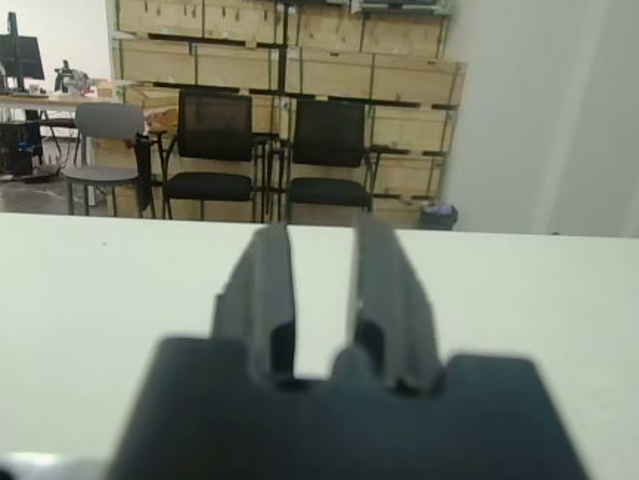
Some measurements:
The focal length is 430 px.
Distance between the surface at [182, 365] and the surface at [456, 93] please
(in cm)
284 cm
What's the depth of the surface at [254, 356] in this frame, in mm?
64 mm
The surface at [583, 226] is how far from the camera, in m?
2.30 m
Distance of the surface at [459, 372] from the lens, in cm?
6 cm
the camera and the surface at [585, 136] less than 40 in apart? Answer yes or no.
no
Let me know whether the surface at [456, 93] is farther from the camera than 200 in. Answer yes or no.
no
